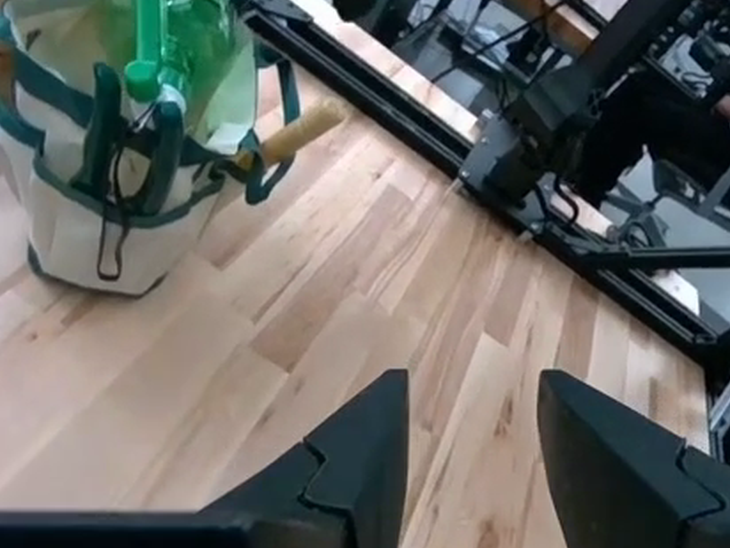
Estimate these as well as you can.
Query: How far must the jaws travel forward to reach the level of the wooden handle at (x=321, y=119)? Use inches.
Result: 10.6 in
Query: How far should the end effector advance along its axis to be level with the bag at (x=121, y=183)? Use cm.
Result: 21.9 cm
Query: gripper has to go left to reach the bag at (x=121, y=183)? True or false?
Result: true
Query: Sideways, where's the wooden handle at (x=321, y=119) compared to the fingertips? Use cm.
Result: left 7.2 cm
